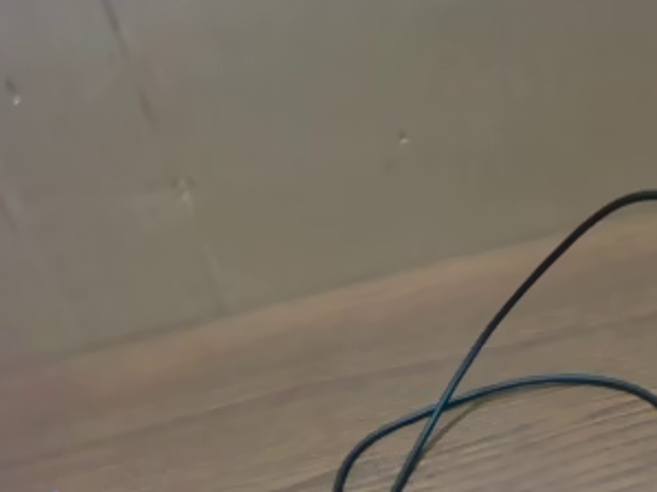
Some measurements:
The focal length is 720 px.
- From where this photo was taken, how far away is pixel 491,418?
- 0.410m
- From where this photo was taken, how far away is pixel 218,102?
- 0.606m
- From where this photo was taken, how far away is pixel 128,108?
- 0.614m
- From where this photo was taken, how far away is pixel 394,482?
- 0.386m
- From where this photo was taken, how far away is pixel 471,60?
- 0.576m
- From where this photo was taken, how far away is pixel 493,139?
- 0.596m
